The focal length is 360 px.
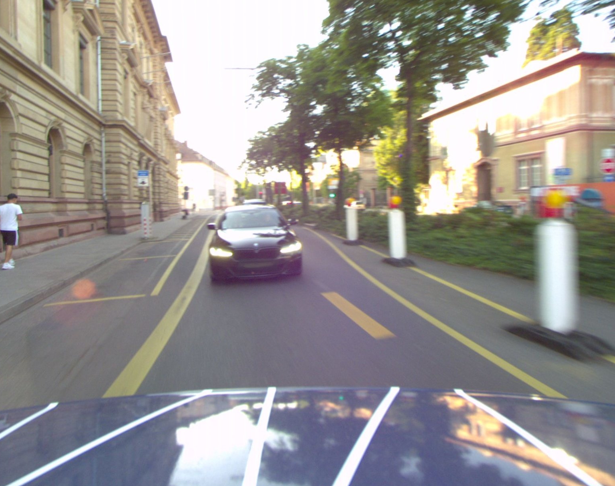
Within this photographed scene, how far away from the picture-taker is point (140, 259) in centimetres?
1137

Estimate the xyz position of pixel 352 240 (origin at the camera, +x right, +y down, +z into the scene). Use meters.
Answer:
(1.40, -0.12, 12.13)

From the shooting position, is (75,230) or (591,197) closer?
(75,230)

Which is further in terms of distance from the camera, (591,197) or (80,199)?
(591,197)

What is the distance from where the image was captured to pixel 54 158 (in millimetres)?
12500

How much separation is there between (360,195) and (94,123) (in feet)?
164

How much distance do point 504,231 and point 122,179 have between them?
1674cm

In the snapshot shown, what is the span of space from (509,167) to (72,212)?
101 feet

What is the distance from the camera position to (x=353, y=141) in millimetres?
15518

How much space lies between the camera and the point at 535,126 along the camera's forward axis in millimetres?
27965

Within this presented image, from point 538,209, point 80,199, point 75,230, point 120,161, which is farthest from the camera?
point 538,209

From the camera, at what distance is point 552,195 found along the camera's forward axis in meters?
18.1

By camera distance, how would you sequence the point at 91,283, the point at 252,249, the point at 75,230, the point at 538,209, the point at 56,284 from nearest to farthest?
the point at 252,249 → the point at 56,284 → the point at 91,283 → the point at 75,230 → the point at 538,209

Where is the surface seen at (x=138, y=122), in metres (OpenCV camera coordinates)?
(-11.81, -8.32, 23.51)

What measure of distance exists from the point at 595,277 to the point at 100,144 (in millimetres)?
18941

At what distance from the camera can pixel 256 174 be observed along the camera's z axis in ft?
152

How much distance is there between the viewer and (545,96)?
26524 millimetres

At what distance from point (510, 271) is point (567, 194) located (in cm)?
1343

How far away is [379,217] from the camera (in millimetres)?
13969

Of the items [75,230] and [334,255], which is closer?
[334,255]

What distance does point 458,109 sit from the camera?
116 ft

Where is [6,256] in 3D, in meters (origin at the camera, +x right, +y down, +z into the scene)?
(-6.97, 0.31, 7.83)

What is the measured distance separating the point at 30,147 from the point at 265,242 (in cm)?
903
